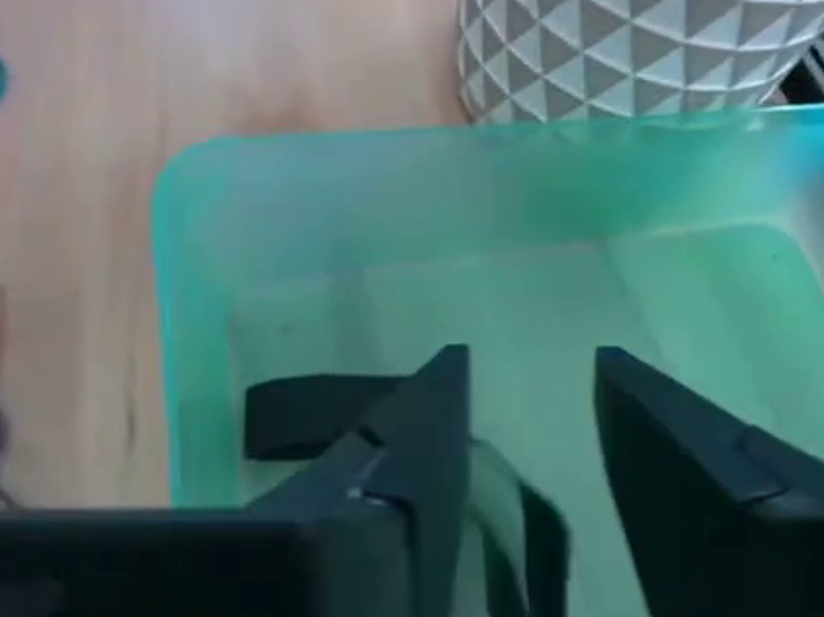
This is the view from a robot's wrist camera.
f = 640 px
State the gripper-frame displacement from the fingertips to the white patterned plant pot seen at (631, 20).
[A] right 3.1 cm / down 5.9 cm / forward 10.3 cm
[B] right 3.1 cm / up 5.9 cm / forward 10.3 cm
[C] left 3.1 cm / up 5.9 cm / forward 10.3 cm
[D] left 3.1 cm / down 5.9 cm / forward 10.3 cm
B
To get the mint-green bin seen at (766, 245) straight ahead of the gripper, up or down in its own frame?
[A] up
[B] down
B
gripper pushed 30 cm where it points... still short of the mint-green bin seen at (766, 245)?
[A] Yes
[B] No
B
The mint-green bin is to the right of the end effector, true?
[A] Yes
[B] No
A
